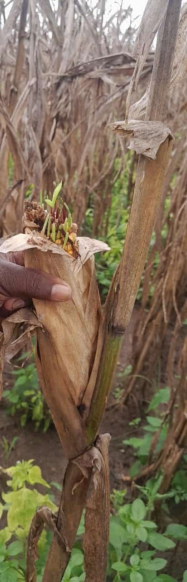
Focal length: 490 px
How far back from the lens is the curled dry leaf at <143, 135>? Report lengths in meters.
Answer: 0.345
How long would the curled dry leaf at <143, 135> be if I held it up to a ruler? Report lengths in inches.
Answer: 1.8
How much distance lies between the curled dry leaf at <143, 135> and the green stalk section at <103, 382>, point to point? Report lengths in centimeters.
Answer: 22.9
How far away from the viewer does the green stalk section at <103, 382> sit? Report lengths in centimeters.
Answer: 46.1
